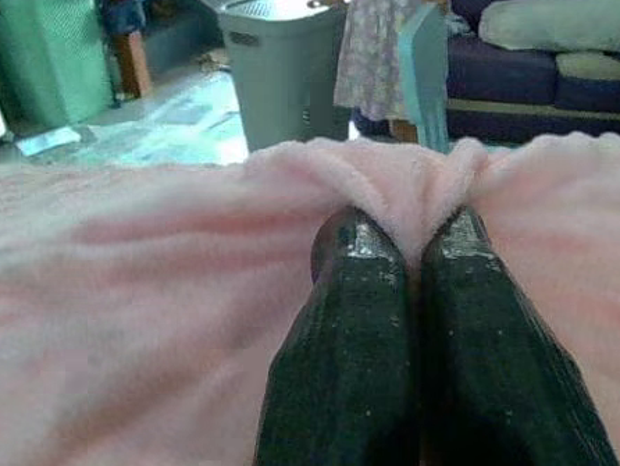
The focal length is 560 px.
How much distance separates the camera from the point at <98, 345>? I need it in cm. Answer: The camera is 10 centimeters from the point at <98, 345>.
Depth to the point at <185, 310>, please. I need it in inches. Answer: The depth is 4 inches.
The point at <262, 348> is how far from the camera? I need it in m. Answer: The point at <262, 348> sits about 0.10 meters away.
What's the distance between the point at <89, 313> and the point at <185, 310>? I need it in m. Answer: That's roughly 0.02 meters.
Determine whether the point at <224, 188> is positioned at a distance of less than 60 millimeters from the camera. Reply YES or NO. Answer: NO
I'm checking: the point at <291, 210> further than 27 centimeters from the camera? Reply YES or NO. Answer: NO
